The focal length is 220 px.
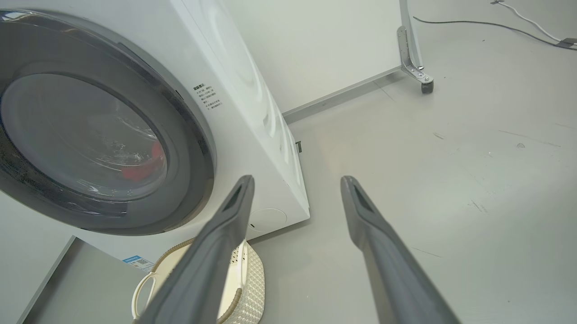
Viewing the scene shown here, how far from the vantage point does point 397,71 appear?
1048 mm

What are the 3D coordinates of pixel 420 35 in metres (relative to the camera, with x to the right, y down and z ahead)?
(0.744, -0.788, 1.212)

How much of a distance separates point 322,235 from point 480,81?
0.807 m

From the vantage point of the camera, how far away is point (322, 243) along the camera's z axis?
1.939 feet

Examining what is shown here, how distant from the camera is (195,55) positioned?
0.334 meters

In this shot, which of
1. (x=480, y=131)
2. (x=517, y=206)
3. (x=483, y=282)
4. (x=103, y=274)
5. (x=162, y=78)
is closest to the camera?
(x=162, y=78)

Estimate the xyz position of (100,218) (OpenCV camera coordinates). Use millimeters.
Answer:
(-422, 93, 491)

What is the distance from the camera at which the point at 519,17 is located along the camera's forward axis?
0.953 m

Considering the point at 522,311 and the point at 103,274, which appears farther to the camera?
the point at 103,274

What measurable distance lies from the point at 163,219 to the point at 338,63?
2.751 ft

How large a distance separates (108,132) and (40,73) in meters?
0.163

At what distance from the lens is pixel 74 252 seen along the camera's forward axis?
1.099 m

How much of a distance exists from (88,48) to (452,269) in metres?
0.708

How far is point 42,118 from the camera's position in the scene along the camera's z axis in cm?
39.8

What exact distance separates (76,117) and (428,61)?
1.279 m

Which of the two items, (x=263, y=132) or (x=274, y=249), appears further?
(x=274, y=249)

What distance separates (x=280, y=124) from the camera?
76.9cm

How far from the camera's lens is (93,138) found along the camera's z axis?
0.462 meters

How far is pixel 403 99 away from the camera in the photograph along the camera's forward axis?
89.1 cm

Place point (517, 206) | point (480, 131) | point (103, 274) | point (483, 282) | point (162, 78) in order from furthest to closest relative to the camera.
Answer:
point (103, 274)
point (480, 131)
point (517, 206)
point (483, 282)
point (162, 78)

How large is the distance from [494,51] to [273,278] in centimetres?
121.0

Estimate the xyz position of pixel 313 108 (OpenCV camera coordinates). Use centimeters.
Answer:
(13.0, -35.1, 113.3)

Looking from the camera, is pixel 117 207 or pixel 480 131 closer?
pixel 117 207
